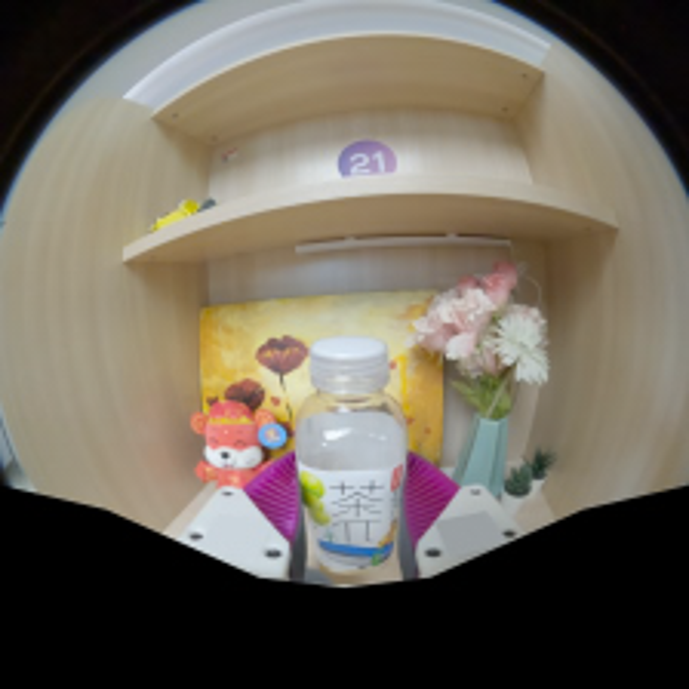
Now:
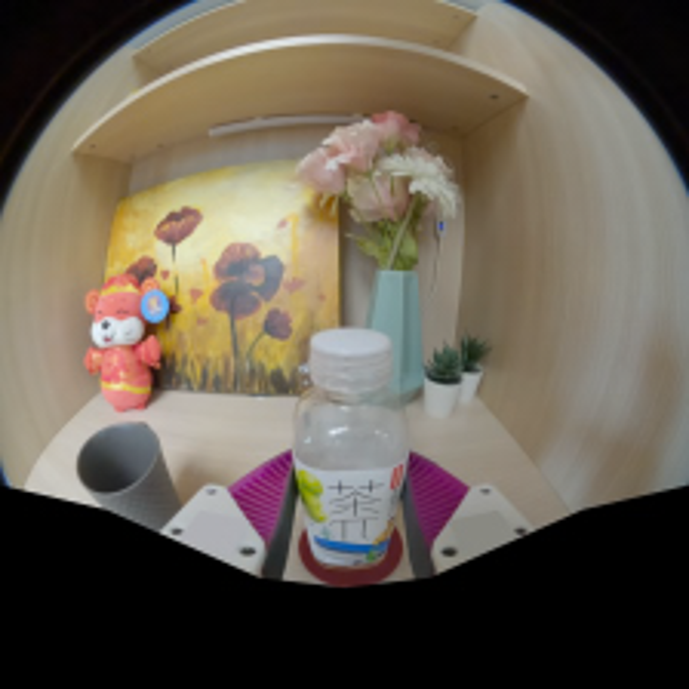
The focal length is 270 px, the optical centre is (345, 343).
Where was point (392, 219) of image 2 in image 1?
[493, 375]
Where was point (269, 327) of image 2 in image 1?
hidden
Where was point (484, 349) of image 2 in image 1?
[552, 459]
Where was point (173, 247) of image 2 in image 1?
[281, 376]
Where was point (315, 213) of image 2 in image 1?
[421, 356]
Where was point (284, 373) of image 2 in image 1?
hidden
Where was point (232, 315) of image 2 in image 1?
hidden
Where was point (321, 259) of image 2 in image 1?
[427, 399]
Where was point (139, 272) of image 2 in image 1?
[246, 394]
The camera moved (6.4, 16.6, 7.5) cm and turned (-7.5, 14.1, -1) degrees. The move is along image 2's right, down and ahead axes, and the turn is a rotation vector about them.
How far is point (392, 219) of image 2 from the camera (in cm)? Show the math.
Match in image 1: (493, 375)
Lens distortion: too large to triangulate
Depth ~ 33.1 cm
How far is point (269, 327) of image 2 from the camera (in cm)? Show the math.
Match in image 1: hidden, so can't triangulate
Depth ~ 40.6 cm
